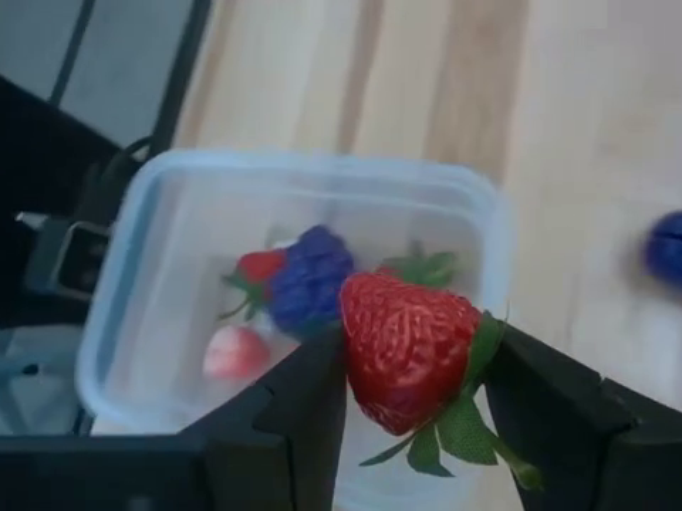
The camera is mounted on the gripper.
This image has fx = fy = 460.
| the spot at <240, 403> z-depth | 6.7 cm |
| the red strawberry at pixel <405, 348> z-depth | 8.1 cm |
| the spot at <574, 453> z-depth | 6.3 cm |
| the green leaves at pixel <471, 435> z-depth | 7.8 cm |
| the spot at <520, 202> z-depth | 23.5 cm |
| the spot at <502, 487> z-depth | 20.8 cm |
